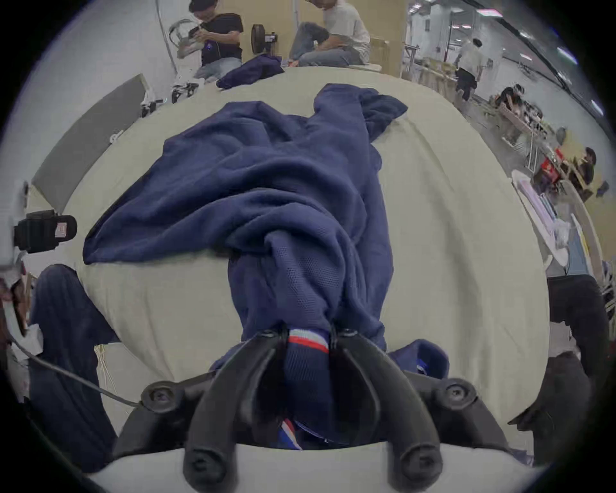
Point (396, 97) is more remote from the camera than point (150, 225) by 18.3 cm.
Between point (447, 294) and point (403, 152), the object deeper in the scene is point (403, 152).
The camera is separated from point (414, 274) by 13.9 cm.
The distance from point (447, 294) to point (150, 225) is 31.9 cm.
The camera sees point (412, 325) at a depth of 12.2 cm.
